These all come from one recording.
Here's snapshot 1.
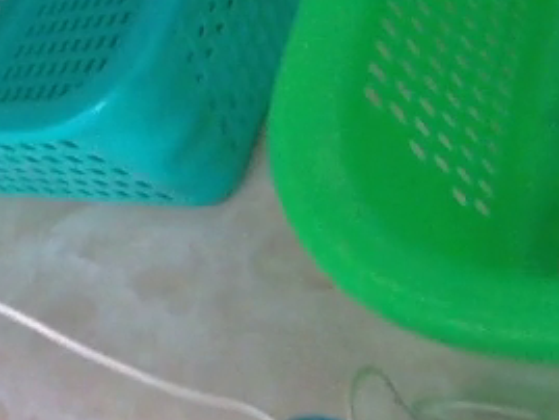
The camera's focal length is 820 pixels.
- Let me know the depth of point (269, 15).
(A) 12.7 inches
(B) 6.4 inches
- A
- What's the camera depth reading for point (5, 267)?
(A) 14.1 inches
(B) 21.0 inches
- A
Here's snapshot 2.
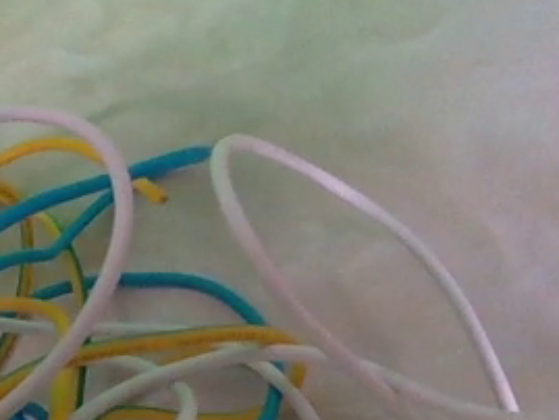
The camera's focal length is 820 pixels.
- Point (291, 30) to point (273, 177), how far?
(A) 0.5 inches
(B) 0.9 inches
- B
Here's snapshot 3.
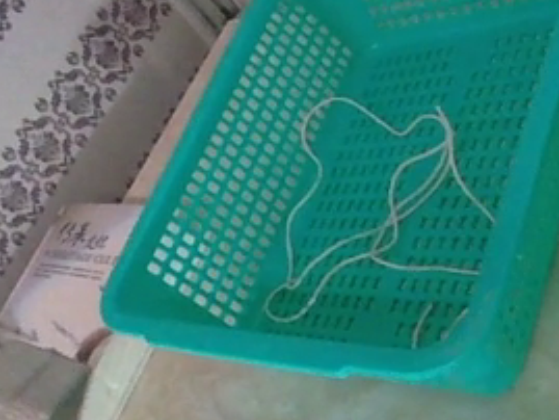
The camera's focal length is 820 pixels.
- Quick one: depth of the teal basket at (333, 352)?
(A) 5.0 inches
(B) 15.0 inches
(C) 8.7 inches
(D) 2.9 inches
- B
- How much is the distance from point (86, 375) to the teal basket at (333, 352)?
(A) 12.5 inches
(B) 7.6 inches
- B
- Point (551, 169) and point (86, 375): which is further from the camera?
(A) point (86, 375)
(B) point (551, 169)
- B
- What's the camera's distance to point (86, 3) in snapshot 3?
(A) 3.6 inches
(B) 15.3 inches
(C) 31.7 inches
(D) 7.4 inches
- C
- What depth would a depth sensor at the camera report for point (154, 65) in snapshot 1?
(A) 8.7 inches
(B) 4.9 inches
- A
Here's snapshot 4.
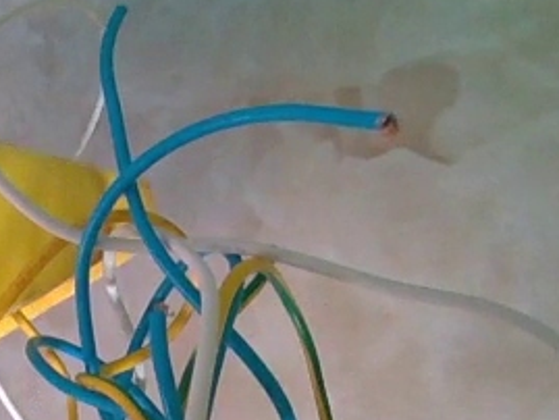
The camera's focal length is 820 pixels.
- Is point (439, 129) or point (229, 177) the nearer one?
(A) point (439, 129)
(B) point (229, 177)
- A
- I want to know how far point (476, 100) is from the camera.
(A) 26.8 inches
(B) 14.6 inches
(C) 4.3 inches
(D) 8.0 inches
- D
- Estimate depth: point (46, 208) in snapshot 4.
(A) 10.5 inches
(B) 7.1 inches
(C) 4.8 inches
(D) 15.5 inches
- C
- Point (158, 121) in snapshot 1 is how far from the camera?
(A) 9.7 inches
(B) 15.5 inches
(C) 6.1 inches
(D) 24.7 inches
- A
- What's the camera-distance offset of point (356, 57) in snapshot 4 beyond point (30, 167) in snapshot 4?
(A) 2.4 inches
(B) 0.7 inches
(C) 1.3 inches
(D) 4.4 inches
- D
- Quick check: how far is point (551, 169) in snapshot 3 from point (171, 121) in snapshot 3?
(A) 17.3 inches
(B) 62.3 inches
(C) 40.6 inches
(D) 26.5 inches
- A
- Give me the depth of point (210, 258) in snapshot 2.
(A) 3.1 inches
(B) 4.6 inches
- B
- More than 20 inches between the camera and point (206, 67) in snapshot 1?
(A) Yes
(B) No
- B
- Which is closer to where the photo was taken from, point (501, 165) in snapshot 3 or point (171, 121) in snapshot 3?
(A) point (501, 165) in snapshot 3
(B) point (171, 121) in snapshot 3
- A
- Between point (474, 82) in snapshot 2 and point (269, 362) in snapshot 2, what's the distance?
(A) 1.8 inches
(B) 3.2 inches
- A
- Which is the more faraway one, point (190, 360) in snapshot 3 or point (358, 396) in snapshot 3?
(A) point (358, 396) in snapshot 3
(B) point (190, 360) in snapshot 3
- B
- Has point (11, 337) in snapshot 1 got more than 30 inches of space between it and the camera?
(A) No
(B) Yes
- A
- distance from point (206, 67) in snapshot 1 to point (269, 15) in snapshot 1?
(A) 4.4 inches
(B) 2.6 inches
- B
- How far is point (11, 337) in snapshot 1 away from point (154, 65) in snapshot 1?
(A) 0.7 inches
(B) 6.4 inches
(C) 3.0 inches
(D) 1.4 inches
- B
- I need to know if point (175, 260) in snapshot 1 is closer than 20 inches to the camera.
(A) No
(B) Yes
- B
